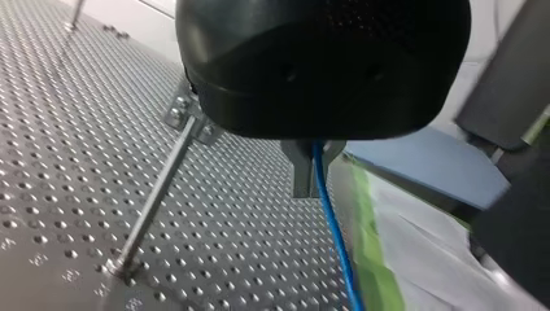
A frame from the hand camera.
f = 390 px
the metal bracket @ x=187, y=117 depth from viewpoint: 21.3 cm.
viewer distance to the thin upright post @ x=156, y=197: 23.1 cm.
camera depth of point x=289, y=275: 33.7 cm.
